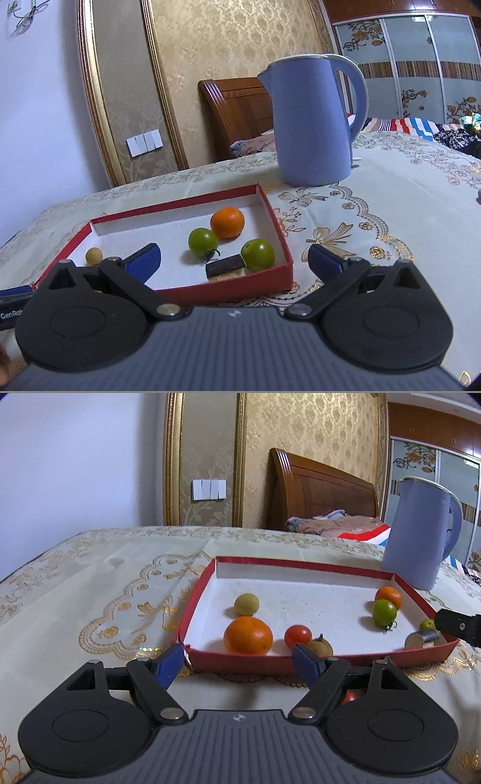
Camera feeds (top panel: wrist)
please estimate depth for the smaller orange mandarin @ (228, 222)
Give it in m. 0.271 metres, roughly.
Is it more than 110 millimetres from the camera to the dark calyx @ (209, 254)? Yes
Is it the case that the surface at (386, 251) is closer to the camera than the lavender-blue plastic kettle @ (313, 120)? Yes
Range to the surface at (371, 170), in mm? The surface at (371, 170) sits about 375 millimetres away.
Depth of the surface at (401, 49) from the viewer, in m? Roughly 2.012 metres from the viewpoint.
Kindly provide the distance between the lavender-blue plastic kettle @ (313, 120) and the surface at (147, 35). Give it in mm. Looks like 1049 millimetres.
